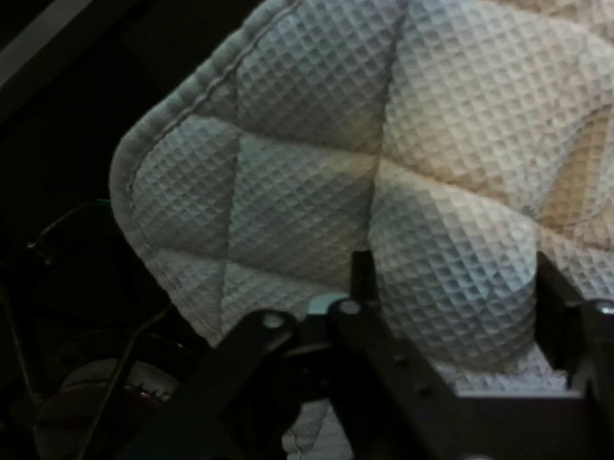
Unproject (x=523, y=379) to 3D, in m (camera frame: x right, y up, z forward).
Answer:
(0.068, -0.047, 0.151)

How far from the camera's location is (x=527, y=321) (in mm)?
143

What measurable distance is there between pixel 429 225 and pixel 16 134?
0.742 feet

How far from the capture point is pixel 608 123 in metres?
0.136

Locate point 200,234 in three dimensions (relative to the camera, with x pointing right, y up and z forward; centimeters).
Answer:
(-3.7, -0.1, 17.7)

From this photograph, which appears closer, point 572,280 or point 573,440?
point 573,440

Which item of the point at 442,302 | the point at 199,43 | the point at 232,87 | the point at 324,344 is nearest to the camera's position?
the point at 324,344

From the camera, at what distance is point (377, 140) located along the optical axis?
151 millimetres

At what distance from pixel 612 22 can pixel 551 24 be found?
1.7 cm

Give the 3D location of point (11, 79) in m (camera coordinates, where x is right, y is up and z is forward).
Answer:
(-0.141, 0.072, 0.255)

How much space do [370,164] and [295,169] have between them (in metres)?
0.024

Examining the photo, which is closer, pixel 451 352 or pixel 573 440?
pixel 573 440

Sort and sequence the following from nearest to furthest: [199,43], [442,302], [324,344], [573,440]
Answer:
1. [573,440]
2. [324,344]
3. [442,302]
4. [199,43]

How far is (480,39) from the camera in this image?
136 mm

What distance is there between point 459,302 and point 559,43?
0.078 m

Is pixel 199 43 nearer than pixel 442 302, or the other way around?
pixel 442 302

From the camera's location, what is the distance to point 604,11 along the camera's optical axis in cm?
13.2

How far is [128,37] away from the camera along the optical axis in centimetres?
24.3

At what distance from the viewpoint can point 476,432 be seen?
74 mm

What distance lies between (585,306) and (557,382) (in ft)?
0.148

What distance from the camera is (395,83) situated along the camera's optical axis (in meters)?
0.143

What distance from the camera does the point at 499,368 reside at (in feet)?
0.485
